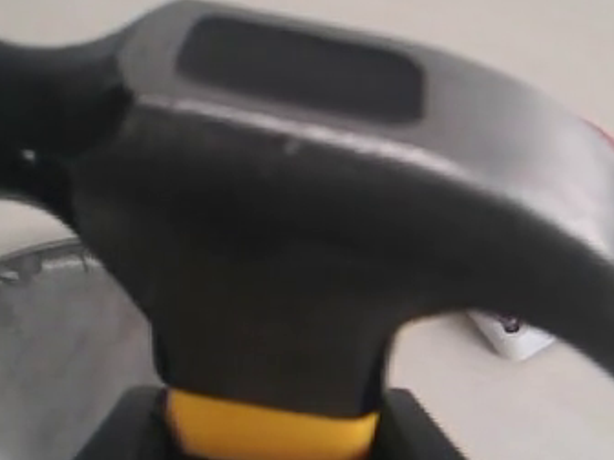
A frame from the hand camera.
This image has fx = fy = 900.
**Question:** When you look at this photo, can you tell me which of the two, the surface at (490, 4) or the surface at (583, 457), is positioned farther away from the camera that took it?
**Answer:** The surface at (490, 4).

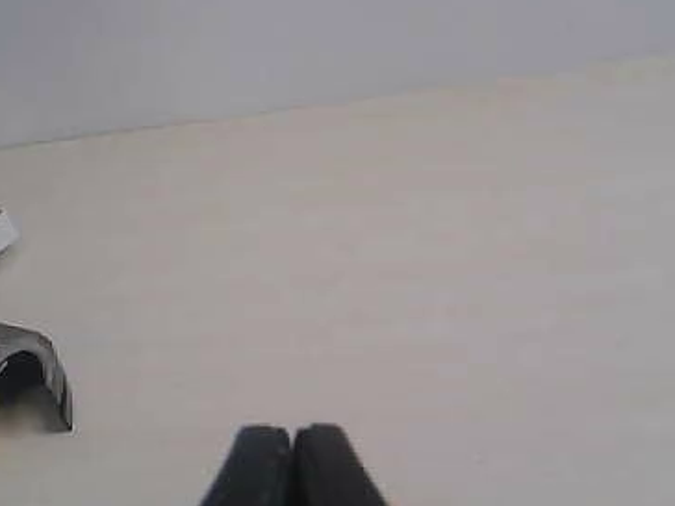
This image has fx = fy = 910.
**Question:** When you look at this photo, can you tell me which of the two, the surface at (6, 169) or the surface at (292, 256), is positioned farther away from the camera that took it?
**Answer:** The surface at (6, 169).

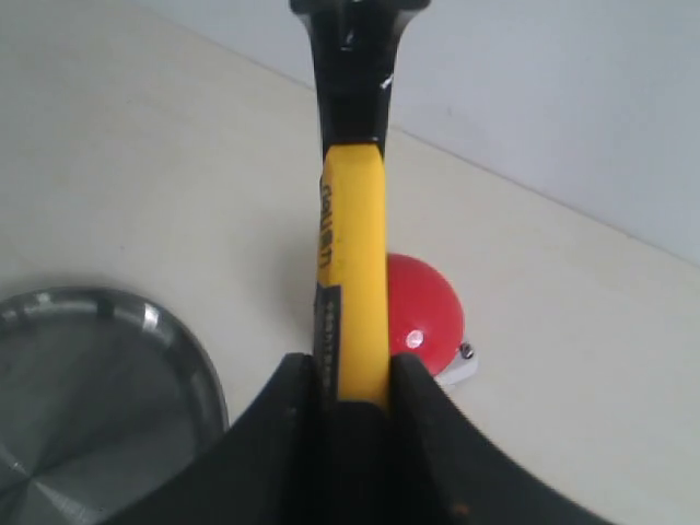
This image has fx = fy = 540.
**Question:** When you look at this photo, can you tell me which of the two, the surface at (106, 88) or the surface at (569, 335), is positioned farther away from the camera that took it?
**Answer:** The surface at (106, 88).

